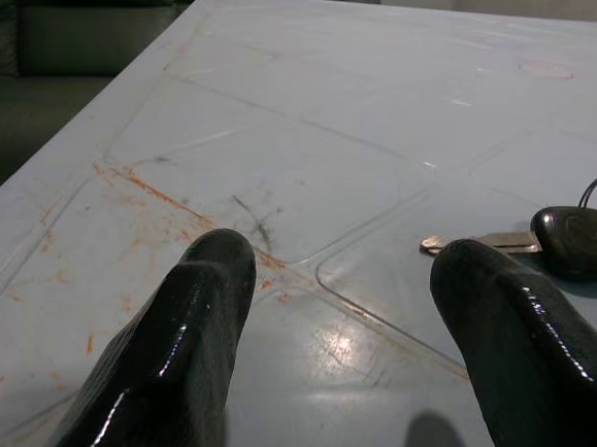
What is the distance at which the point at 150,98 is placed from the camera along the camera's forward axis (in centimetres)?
29.6

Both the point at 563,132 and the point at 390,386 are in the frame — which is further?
the point at 563,132

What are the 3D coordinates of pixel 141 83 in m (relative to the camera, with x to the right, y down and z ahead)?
(-0.118, -0.106, 0.319)

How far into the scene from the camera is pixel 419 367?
12.6 cm

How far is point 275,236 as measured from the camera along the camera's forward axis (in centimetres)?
17.5

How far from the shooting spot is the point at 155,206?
0.19m

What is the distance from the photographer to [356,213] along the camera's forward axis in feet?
0.62

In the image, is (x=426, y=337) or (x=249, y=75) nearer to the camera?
(x=426, y=337)

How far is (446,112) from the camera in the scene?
30.1 cm

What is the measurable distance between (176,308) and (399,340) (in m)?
0.09

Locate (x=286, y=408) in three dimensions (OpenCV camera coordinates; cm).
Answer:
(-0.3, 5.0, 11.4)

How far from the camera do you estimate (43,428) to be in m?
0.11

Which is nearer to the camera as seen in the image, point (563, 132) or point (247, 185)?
point (247, 185)

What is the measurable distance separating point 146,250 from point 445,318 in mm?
114

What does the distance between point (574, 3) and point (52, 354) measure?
1205 mm

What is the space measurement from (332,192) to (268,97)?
13.5 centimetres

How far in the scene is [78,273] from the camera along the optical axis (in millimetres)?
153
